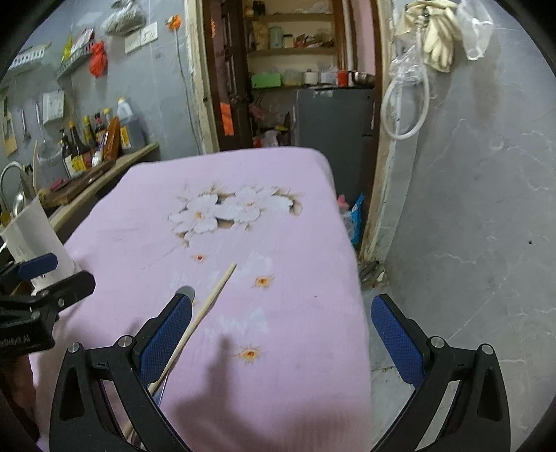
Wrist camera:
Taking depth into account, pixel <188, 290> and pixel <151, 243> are 10 cm apart.
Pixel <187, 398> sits 10 cm from the camera.
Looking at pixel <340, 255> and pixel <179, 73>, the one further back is pixel <179, 73>.
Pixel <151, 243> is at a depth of 23 cm.
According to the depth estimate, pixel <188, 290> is 18 cm from the camera.
